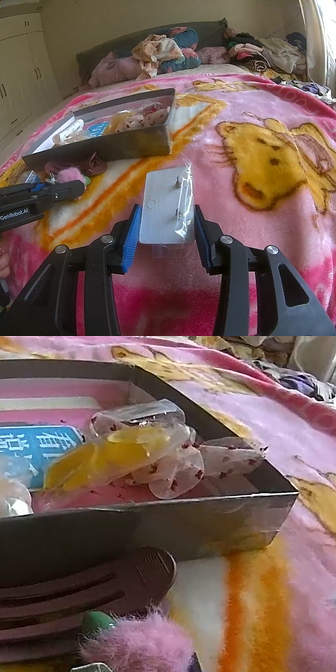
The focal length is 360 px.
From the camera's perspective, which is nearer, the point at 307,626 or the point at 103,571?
the point at 103,571

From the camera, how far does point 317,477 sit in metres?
0.32

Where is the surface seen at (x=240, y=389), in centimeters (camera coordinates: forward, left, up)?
(53.2, -11.2, 18.1)

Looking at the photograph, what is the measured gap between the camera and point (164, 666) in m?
0.09

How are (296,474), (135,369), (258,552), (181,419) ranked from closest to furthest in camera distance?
(258,552), (181,419), (296,474), (135,369)

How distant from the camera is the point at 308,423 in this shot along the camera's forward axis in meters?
0.49

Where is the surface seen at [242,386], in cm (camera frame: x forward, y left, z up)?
(55.4, -12.1, 19.4)

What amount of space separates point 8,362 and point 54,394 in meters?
0.05

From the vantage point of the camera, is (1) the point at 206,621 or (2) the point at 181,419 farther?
(2) the point at 181,419

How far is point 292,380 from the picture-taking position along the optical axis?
139.0 cm

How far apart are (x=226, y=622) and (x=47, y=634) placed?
79 millimetres

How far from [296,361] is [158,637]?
185.4 centimetres

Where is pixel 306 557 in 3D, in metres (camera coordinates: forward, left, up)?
(0.209, -0.086, -0.030)

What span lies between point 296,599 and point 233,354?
1643 millimetres

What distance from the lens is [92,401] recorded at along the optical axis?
0.32m

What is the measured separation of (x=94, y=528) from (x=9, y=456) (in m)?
0.11

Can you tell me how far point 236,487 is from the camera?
0.21m

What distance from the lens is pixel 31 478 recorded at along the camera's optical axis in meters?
0.19

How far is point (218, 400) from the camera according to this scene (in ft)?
1.42

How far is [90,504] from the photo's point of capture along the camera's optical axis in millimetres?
173

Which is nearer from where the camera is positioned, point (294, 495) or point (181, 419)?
point (294, 495)

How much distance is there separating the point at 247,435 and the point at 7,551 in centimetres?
28.6

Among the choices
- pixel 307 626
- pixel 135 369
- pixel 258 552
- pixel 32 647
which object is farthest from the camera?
pixel 135 369
